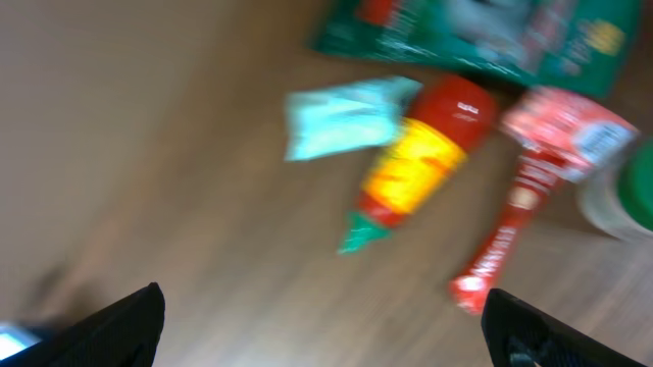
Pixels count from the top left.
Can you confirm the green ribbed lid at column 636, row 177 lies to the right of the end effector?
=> Yes.
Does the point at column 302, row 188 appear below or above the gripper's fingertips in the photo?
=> Above.
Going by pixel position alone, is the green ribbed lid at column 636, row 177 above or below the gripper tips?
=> Above.
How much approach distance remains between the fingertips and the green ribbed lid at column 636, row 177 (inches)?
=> 4.3 in.
